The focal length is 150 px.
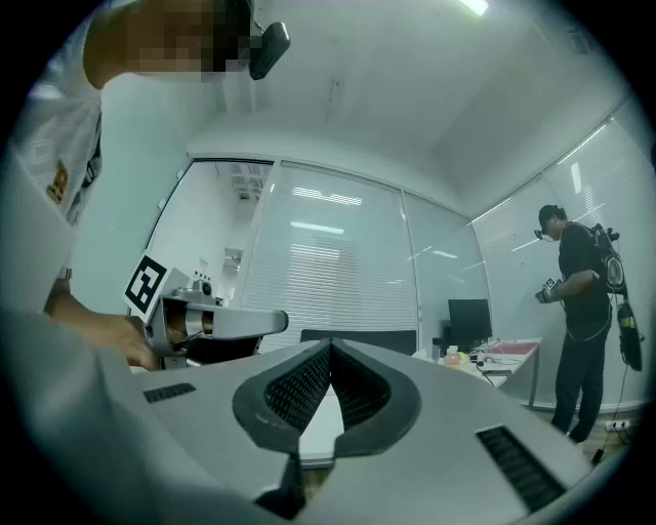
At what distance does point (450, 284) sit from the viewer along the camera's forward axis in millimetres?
1288

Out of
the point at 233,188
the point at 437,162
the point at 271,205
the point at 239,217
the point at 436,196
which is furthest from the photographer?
the point at 239,217

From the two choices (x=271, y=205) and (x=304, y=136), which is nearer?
(x=271, y=205)

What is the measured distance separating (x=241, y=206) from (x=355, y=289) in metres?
3.204

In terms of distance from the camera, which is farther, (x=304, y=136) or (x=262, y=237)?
(x=304, y=136)

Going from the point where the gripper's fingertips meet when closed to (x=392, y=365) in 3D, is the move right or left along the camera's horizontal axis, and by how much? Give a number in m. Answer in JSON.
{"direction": "right", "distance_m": 0.039}

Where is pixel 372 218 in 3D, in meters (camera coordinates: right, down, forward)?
(0.364, -0.373, 1.287)

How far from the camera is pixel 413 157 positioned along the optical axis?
190.8 centimetres

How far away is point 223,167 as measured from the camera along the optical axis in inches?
79.53

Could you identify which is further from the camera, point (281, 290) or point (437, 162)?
point (437, 162)

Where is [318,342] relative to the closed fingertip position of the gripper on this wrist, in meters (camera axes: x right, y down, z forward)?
(-0.002, 0.003, -0.007)

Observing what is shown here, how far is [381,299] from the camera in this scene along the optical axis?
1.051 meters

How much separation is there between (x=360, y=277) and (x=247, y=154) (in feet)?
5.012

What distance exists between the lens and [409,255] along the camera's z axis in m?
1.247

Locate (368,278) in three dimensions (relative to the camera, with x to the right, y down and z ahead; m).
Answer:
(0.271, 0.117, 1.083)

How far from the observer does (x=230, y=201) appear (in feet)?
8.355

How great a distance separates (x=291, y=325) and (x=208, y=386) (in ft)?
2.954

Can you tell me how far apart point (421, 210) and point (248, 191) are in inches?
119.38

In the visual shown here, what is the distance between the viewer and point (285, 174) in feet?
4.069

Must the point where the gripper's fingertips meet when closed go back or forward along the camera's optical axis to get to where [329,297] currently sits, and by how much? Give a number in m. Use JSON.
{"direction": "forward", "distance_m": 0.866}

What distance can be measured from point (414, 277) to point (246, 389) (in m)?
1.355

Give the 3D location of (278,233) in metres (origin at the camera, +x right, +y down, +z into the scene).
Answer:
(-0.364, -0.201, 1.039)

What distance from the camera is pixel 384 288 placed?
42.76 inches

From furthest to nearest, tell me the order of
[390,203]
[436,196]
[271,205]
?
1. [436,196]
2. [390,203]
3. [271,205]

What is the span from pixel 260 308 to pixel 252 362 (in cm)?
89.5

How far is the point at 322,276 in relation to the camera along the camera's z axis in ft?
3.315

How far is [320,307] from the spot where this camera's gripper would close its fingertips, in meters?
0.865
